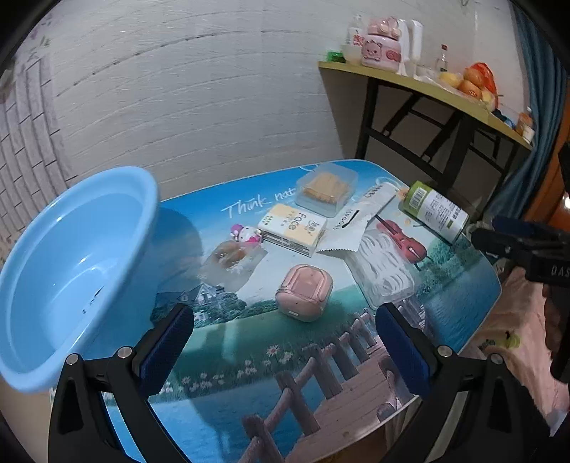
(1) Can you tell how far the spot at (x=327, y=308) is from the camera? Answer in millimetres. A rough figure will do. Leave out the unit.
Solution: 185
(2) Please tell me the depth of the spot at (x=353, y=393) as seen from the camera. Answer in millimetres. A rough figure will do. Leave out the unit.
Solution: 130
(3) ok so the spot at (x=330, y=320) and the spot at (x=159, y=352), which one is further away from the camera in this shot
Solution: spot at (x=330, y=320)
